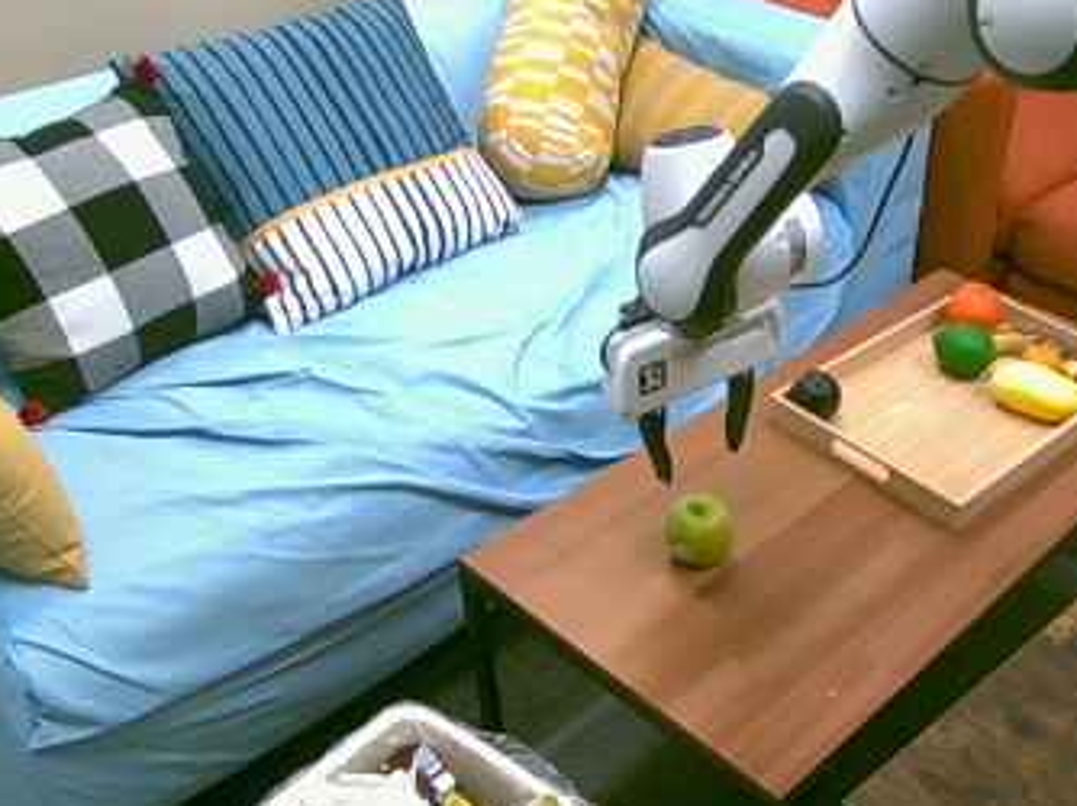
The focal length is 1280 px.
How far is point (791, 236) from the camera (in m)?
1.084
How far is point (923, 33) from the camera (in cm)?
87.0
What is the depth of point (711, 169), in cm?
111.1
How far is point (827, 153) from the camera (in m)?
0.932
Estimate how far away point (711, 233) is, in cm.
100.4
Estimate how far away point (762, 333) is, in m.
1.273
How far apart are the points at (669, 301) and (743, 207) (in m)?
0.110
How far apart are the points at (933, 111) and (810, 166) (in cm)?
9.8
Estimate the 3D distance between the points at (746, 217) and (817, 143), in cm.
8.7
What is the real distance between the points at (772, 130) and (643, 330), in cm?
30.5
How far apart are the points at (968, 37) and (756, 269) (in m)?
0.270
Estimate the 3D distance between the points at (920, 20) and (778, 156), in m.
0.143
